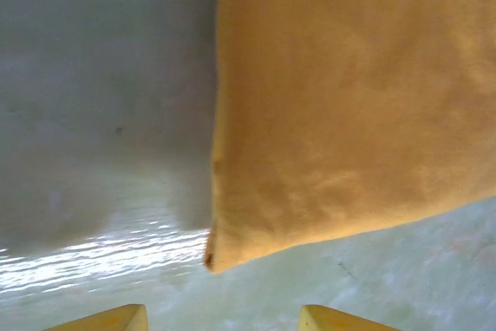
- Move the jaws to point at the yellow cloth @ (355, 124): how far each way (inches)? Tell me briefly.
- 1.9 inches right and 1.3 inches up in the gripper frame.
- how far do the fingers have to go forward to get to the yellow cloth
Report lengths in inches. Answer in a sentence.
- It's 2.1 inches.
